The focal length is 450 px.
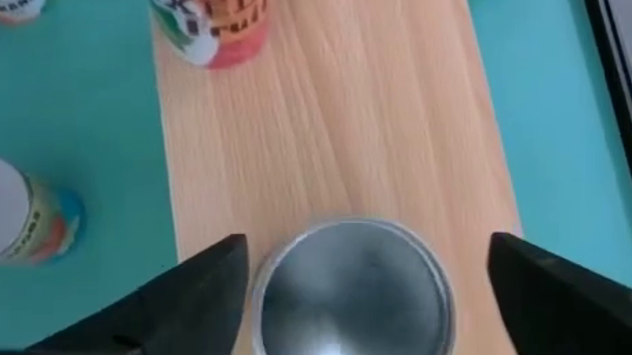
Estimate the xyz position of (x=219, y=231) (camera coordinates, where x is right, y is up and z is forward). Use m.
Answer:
(-0.051, -0.029, 0.239)

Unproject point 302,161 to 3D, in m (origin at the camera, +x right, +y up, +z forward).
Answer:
(-0.007, 0.009, 0.253)

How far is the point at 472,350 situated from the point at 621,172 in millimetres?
320

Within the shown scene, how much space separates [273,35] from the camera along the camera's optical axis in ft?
0.870

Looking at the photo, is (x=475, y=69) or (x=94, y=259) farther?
(x=94, y=259)

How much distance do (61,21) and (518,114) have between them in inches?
16.95

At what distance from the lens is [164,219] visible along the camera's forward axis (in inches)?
14.79

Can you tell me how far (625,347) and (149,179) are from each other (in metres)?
0.369

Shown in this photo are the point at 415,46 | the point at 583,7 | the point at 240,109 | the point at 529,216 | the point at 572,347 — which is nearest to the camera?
the point at 572,347

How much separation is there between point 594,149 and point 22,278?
1.743 feet

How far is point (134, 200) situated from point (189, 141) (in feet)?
0.516

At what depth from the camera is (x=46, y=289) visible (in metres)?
0.354

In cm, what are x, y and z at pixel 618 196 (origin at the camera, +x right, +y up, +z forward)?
(30.9, -1.9, 44.0)

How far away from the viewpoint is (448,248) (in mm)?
256

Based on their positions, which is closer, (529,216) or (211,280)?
(211,280)

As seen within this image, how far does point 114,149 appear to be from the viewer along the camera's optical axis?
38.1cm

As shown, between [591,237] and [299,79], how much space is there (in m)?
0.345

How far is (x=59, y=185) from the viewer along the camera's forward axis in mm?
370

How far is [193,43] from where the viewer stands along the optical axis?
0.750 ft

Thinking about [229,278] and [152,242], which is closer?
[229,278]

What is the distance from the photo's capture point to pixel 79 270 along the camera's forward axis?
1.180 feet

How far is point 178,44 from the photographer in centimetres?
23.7

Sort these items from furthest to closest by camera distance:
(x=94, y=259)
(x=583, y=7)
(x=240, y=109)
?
(x=583, y=7), (x=94, y=259), (x=240, y=109)
